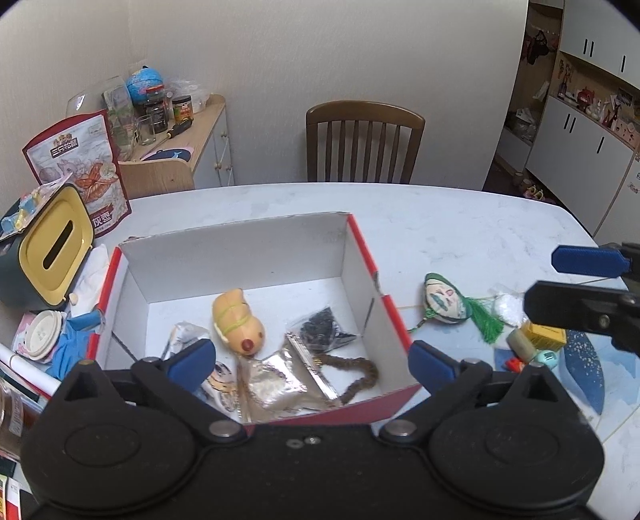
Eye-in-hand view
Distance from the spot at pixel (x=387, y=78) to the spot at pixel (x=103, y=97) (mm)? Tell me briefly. Around 973 mm.
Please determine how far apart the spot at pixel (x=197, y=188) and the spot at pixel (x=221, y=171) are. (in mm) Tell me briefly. Close to 344 mm.
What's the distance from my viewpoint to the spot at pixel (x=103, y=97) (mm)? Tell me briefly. 510 mm.
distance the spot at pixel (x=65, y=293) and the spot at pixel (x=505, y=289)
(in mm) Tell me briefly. They're about 687 mm apart.
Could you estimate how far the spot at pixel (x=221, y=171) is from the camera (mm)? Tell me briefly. Its depth is about 906 mm.
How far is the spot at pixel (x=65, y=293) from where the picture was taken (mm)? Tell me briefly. I'd estimate 335 mm.
